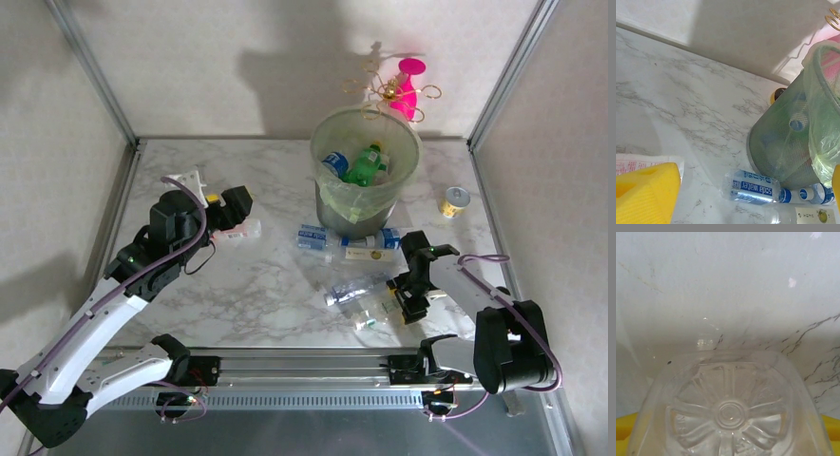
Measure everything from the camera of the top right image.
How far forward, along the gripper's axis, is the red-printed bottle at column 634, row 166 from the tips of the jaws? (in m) The red-printed bottle at column 634, row 166 is 0.146 m ahead.
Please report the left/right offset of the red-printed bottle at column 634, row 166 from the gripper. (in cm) About 19.3 cm left.
